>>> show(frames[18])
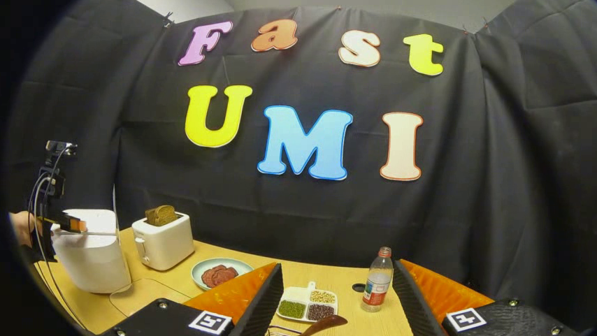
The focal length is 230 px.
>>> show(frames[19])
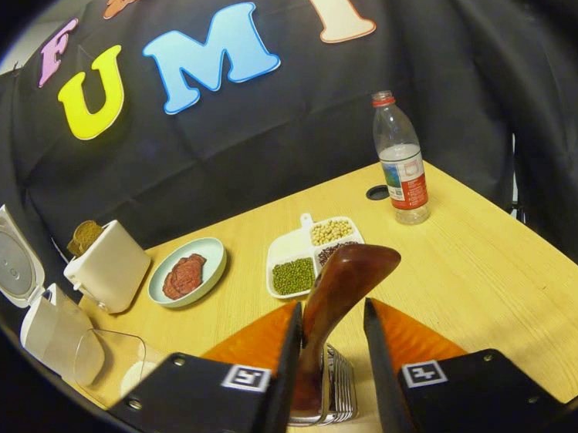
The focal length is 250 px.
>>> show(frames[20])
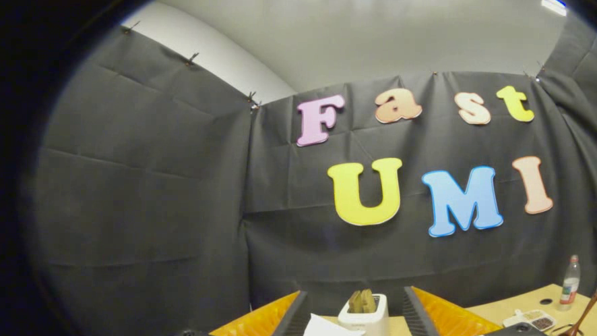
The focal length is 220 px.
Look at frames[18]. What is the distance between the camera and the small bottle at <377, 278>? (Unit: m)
0.437
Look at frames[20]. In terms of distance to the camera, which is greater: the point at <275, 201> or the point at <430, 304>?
point at <275, 201>
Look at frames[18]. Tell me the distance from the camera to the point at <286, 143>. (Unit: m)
0.850
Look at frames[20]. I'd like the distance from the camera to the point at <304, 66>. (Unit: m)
2.788
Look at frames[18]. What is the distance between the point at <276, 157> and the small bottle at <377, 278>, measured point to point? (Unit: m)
0.595
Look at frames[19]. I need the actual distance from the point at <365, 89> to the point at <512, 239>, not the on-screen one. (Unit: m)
0.530
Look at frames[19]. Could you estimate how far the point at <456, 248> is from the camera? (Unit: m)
0.255
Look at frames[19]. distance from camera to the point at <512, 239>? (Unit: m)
0.212
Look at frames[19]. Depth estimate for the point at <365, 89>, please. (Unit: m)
0.535
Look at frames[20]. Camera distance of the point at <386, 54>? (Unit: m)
2.220
